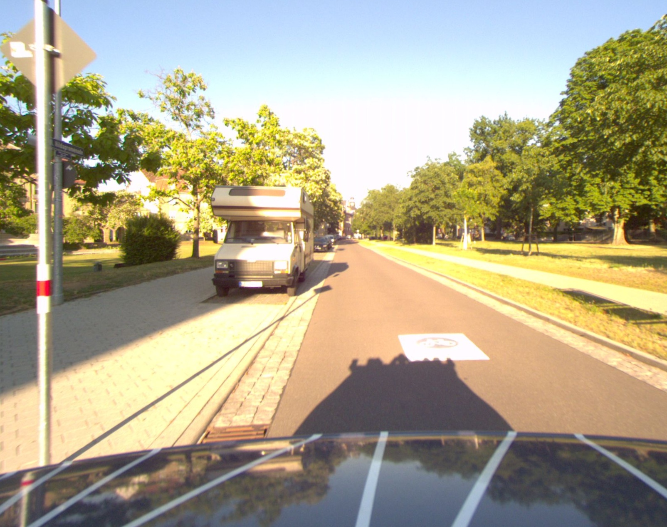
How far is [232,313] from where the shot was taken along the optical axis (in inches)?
333

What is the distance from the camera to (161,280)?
1348 cm

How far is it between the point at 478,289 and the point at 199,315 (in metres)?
8.48

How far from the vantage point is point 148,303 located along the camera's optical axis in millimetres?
9581

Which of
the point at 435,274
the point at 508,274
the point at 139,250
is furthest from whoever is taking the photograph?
the point at 139,250

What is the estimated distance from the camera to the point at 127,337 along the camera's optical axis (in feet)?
21.8

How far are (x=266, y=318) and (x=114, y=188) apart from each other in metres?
6.39

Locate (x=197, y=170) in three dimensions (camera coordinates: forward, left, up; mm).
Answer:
(17949, 5996, 4243)

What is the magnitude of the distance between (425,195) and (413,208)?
75.4 inches

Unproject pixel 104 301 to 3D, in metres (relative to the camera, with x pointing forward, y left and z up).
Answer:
(9.86, 5.29, -0.86)

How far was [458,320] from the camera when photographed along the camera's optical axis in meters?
8.01

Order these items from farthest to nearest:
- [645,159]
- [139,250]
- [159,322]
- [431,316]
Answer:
[139,250], [645,159], [431,316], [159,322]

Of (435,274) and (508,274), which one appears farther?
(435,274)

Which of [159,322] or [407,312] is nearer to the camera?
[159,322]

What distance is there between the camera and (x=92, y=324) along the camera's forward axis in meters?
7.57

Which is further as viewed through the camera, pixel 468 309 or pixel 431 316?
pixel 468 309

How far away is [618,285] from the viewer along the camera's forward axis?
10.5 m

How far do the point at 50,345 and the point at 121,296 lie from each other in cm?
435

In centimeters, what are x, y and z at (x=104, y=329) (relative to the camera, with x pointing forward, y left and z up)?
(715, 383, -110)

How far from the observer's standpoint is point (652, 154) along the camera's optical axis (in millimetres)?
8939

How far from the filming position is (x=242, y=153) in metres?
19.3

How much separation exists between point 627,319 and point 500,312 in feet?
8.27

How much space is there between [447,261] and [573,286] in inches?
470
